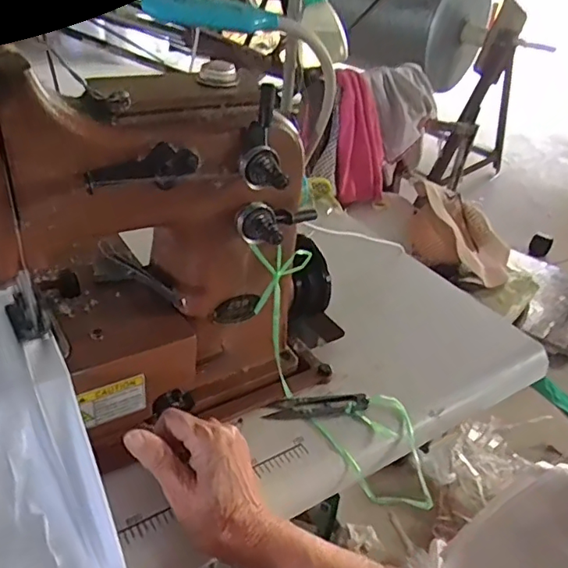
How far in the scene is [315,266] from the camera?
557 mm

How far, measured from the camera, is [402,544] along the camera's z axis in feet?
3.833

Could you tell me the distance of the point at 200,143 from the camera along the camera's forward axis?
0.385m

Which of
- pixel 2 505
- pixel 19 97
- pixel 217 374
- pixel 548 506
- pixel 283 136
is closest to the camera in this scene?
pixel 19 97

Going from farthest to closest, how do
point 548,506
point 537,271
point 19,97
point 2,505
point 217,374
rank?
point 537,271 → point 548,506 → point 217,374 → point 2,505 → point 19,97

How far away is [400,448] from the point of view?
50.7 centimetres

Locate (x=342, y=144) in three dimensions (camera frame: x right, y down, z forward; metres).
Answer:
(0.133, -0.315, 1.205)

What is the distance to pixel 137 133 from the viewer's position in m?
0.358

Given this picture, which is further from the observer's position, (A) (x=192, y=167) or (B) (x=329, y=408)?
(B) (x=329, y=408)

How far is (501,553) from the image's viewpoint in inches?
26.06

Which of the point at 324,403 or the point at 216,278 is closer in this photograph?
the point at 216,278

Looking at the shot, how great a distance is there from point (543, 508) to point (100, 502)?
1.809ft

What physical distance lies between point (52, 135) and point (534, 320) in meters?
1.976

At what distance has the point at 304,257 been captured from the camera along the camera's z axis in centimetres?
48.9

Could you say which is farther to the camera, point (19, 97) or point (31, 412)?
point (31, 412)

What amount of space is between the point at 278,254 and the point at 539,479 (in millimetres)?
477

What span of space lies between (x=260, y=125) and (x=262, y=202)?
0.227 feet

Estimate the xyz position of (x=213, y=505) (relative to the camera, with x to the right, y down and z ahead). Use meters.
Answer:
(-0.049, 0.153, 0.368)

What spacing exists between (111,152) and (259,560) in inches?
11.57

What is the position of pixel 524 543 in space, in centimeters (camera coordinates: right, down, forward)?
(29.6, 31.9, 65.6)

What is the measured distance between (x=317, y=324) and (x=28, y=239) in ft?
1.166

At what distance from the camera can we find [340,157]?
121.7 cm

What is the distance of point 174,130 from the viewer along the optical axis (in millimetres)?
374
